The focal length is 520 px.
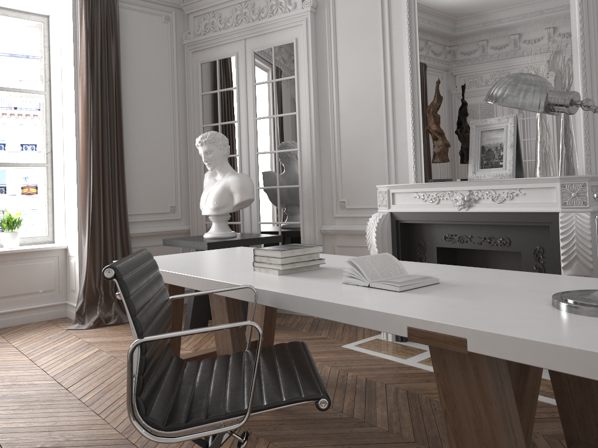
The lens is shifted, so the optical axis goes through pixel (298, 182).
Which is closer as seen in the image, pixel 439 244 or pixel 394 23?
pixel 439 244

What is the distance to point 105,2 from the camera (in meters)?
4.87

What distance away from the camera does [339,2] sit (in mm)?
4524

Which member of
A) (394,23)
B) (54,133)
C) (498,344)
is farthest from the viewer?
(54,133)

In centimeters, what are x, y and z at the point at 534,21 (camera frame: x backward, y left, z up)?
(-335, -153, 104)

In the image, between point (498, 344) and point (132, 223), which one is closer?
point (498, 344)

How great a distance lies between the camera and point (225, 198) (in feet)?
14.1

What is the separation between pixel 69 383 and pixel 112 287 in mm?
1638

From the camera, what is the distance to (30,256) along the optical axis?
4.79 meters

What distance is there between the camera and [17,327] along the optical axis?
15.1ft

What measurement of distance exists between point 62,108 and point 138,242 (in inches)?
58.9

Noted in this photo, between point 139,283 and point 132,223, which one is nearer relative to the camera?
point 139,283

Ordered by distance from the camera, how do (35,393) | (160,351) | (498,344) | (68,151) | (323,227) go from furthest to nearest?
(68,151), (323,227), (35,393), (160,351), (498,344)

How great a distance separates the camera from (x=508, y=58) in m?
3.49

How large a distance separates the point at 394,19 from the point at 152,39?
253 cm

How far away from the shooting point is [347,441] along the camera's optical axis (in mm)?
2264

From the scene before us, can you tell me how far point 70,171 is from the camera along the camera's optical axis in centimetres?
487

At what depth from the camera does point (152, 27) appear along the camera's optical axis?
5.31 meters

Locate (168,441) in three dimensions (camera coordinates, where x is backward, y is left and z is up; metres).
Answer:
(-1.29, 0.33, -0.65)

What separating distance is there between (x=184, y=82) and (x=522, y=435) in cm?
488

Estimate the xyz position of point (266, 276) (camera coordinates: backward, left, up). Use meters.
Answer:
(-2.19, 0.14, -0.40)

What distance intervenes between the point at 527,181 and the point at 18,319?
4408mm

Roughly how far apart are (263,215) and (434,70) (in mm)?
2048
